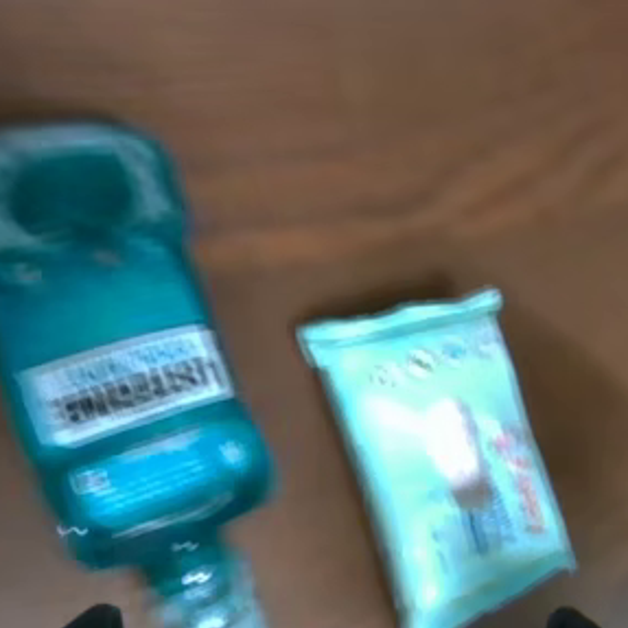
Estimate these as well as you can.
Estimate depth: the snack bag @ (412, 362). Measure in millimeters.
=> ~265mm
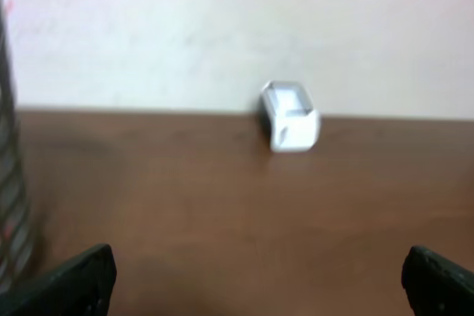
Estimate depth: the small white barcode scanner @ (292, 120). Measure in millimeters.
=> ~522mm
